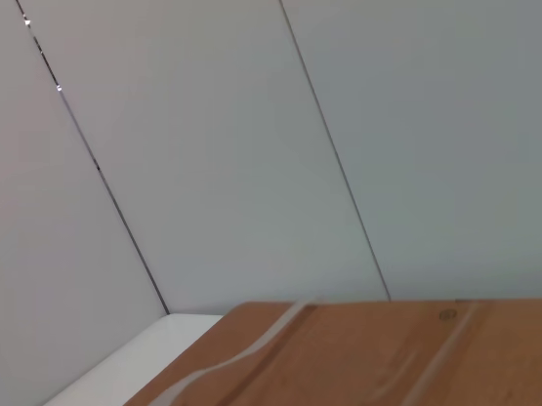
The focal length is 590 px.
Is it the point at (226, 126) or the point at (366, 164) that's farther from the camera?
The point at (226, 126).
Would you say the point at (61, 253) is behind the point at (418, 401), depth-wise, from the camera's view? Write 1 for yes and 0 for no.
1
What depth would a depth sensor at the camera report for the point at (501, 96) (inches)?
19.6 inches.
I need to know which of the point at (187, 250) and the point at (472, 371) is farther from the camera.
The point at (187, 250).
Straight-line distance, the point at (472, 371) to the point at (61, 253) (inches)?
24.7 inches.
Distance of the point at (187, 250) relative to the point at (418, 401) (inches)?
19.6 inches.
